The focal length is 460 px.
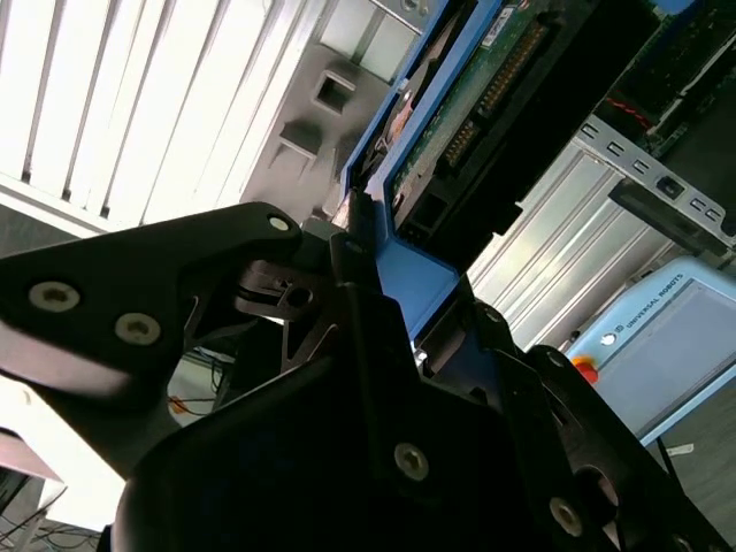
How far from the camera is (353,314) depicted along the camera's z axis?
3.50 inches

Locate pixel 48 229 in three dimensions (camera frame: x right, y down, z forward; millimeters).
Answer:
(-968, -134, 1372)

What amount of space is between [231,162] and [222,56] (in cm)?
9.7

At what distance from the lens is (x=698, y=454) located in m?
1.987

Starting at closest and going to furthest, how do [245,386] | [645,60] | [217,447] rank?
[217,447] → [645,60] → [245,386]

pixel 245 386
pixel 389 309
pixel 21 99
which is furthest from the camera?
pixel 245 386

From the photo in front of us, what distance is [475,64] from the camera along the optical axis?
0.435 feet

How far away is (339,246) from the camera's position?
113 millimetres

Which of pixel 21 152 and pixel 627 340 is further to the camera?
pixel 627 340

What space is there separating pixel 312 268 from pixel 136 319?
0.047 meters

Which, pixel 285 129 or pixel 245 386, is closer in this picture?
pixel 285 129

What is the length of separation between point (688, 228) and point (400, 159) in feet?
0.940

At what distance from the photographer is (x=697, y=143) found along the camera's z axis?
0.409 meters

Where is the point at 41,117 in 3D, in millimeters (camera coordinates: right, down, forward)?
(-309, -148, 429)

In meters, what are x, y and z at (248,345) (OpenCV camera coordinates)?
(-0.363, 0.223, 1.402)

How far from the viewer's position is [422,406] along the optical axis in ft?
0.256

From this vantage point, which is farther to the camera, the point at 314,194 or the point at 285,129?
the point at 314,194

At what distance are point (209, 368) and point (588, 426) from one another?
1497mm

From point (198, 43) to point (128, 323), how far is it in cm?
40.6

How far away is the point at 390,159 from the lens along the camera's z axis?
167 mm

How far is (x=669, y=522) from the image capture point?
85 millimetres

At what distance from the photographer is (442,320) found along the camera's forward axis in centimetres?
13.5
